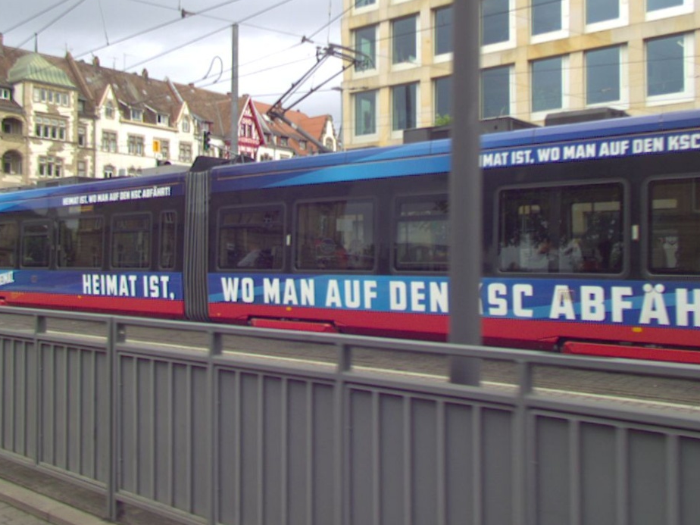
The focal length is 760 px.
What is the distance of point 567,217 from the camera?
41.9 feet

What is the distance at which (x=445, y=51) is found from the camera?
2585 millimetres

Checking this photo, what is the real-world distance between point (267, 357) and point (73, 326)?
8.01 meters

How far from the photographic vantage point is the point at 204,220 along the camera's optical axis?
14964 millimetres

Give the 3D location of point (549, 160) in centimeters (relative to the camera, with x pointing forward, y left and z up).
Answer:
(1053, -271, 135)

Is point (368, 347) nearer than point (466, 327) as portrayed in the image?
No

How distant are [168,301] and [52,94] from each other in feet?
204

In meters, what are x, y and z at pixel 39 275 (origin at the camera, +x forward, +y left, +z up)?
(18.85, 7.99, -0.32)

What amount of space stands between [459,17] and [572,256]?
10.7 metres

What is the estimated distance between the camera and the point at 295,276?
523 inches

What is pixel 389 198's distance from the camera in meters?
12.1

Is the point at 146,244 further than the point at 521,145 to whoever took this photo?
Yes

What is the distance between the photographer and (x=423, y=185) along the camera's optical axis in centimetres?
1175

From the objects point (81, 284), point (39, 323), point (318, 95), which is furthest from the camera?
point (39, 323)

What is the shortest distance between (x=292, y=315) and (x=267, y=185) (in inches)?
93.5

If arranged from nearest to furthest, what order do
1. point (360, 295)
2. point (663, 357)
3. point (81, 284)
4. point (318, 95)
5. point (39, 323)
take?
point (663, 357), point (360, 295), point (318, 95), point (81, 284), point (39, 323)

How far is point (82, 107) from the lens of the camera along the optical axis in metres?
74.9

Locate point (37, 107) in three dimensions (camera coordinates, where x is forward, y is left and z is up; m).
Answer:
(69.15, 29.61, 14.18)

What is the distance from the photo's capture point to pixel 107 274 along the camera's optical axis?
16925 millimetres

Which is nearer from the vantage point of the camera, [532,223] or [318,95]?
[532,223]

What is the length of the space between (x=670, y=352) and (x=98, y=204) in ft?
41.2

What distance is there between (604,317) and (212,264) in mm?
7622

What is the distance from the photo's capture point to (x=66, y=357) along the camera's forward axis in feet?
30.8
